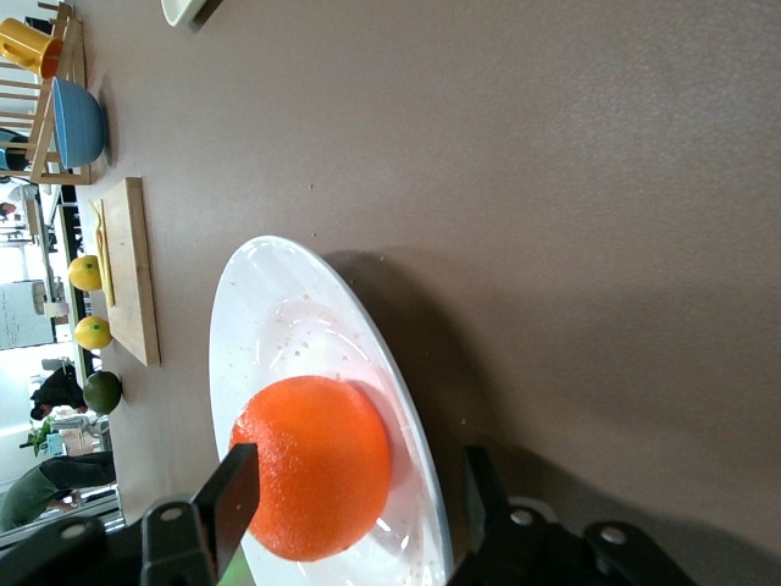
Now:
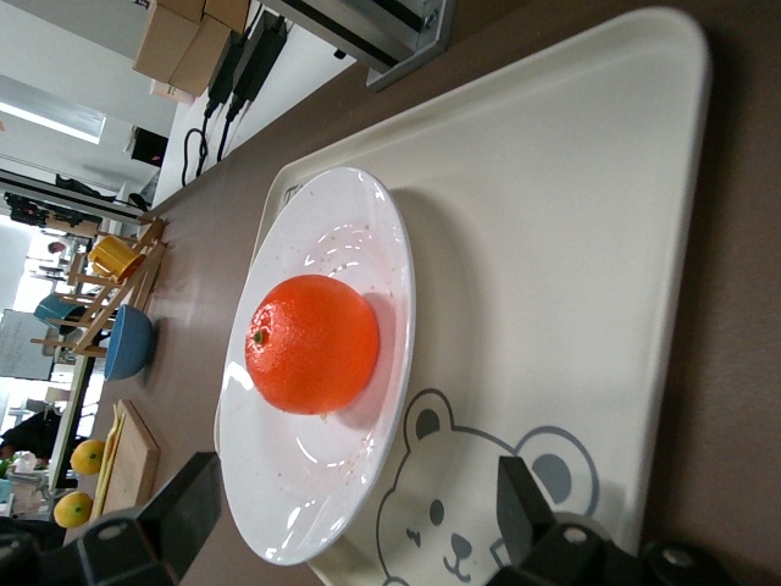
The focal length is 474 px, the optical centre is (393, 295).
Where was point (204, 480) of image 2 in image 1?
on the gripper
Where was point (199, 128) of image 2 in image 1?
out of view
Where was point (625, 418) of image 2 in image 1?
out of view
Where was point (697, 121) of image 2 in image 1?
out of view
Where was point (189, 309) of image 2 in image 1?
[118, 21]
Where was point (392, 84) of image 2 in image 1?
out of view
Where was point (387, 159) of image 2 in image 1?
out of view
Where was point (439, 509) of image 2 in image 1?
out of view
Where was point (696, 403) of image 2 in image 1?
out of view
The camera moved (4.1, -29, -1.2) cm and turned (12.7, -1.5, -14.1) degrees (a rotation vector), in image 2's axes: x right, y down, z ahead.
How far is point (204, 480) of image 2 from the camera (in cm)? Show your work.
Same point in image 1: it moves with the camera, so can't triangulate
Estimated depth ≈ 13.7 cm
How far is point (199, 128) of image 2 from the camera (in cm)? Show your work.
Same point in image 1: out of view, so can't triangulate
Estimated depth ≈ 91.2 cm
